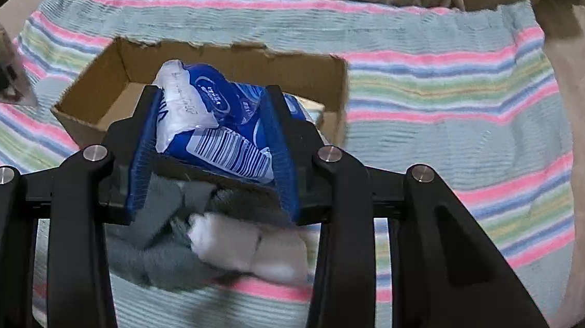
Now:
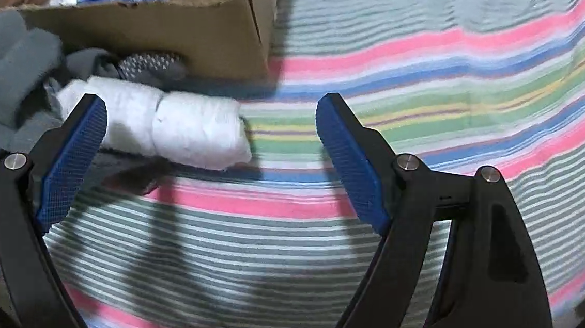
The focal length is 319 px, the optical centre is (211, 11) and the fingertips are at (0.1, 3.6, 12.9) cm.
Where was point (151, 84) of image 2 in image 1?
[249, 221]
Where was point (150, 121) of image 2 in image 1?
[250, 254]
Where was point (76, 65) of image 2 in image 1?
[192, 201]
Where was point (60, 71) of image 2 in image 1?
[182, 210]
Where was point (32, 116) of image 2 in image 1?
[161, 245]
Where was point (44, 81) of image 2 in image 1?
[170, 219]
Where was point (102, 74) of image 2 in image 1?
[213, 209]
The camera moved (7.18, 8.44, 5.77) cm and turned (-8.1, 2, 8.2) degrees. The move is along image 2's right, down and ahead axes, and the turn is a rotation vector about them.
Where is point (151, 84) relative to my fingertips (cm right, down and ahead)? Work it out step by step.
Same point in image 1: (249, 221)
Lens distortion: too large to triangulate
Depth ~ 16.9 cm
Right of the camera ~ -3.3 cm
Down from the camera ~ 4.0 cm
Offset = (right, down, depth) - fingertips = (-3.3, 4.0, 16.9) - (0.1, 3.6, 12.9) = (-3.4, 0.4, 4.0) cm
Is that point where the fingertips would close? no
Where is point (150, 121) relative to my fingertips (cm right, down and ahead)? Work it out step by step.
Same point in image 1: (250, 254)
Lens distortion: too large to triangulate
Depth ~ 13.2 cm
Right of the camera ~ -2.7 cm
Down from the camera ~ 4.8 cm
Offset = (right, down, depth) - fingertips = (-2.7, 4.8, 13.2) - (0.1, 3.6, 12.9) = (-2.8, 1.2, 0.3) cm
Is that point where the fingertips would close? maybe
